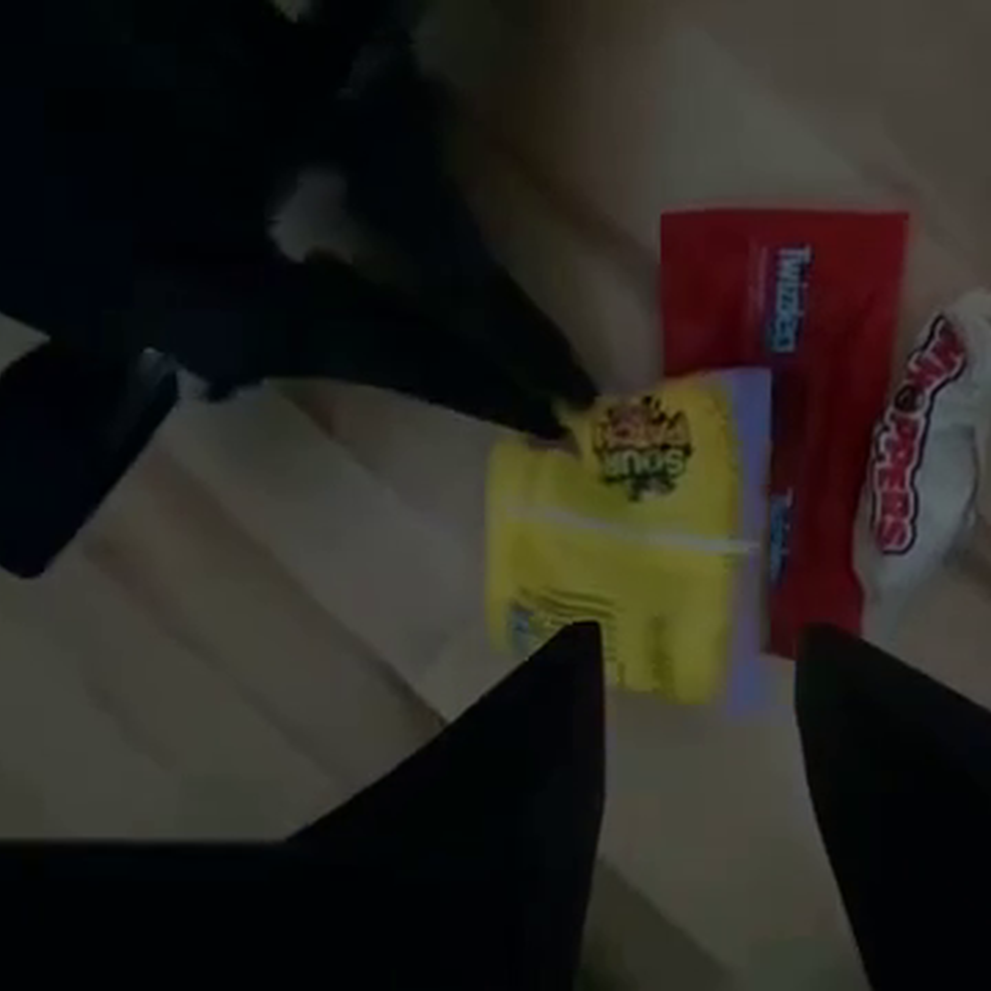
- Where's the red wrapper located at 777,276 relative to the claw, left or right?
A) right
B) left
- A
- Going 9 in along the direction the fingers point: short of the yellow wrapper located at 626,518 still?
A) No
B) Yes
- A
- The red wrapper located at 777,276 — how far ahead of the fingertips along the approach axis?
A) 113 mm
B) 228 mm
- A
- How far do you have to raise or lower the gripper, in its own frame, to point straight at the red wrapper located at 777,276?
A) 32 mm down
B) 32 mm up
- B
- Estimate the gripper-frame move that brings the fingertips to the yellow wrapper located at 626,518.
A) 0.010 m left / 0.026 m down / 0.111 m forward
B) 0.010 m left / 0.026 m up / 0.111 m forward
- A
